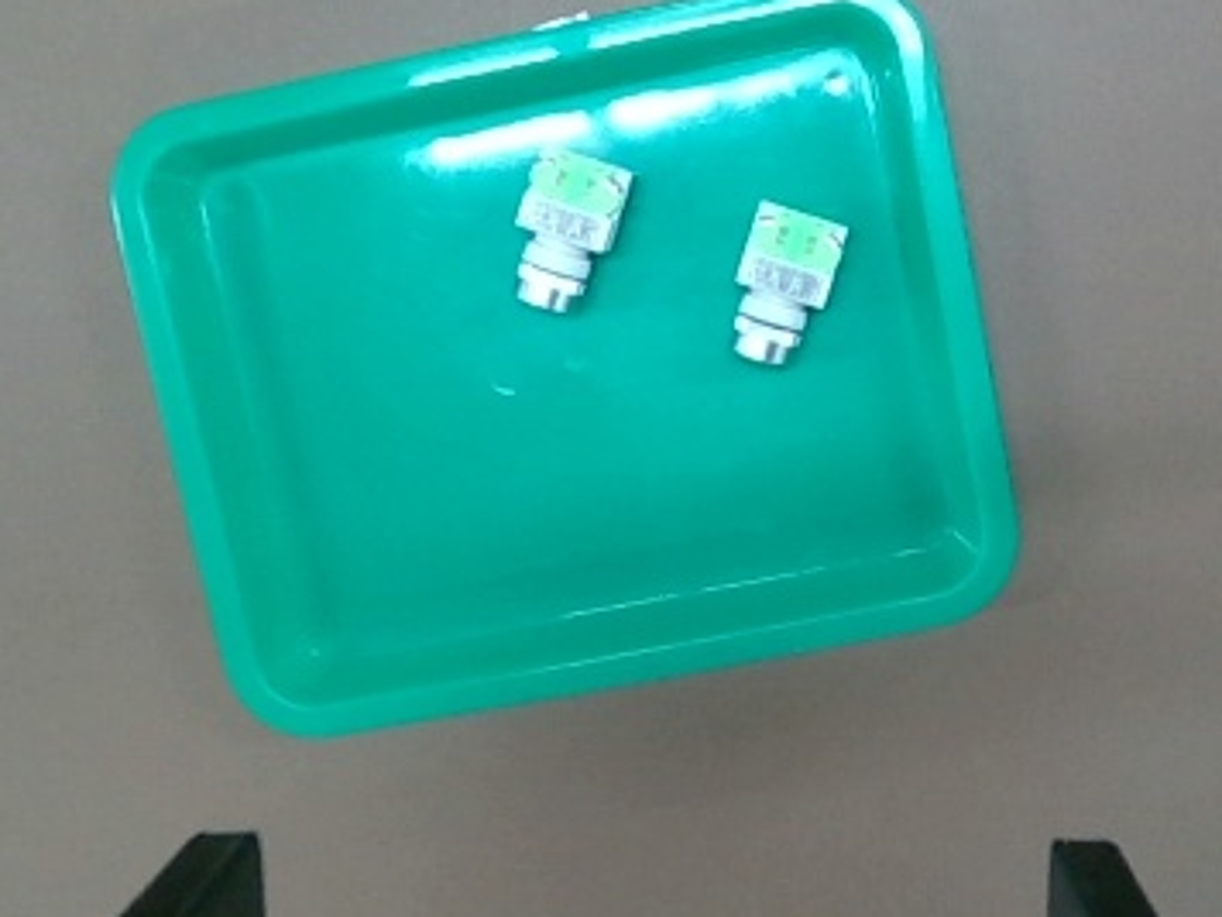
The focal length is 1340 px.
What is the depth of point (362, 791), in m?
0.587
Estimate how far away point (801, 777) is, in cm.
58.1
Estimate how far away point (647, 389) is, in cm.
56.4
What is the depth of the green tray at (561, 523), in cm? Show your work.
Real size ~ 33.2 cm
Edge pixels: (169, 436), (975, 281)
Size in the image = sqrt((975 - 169)**2 + (436 - 281)**2) = 821 px
Depth = focal length * real size / size in the image = 1340 * 33.2 / 821 = 54.2 cm
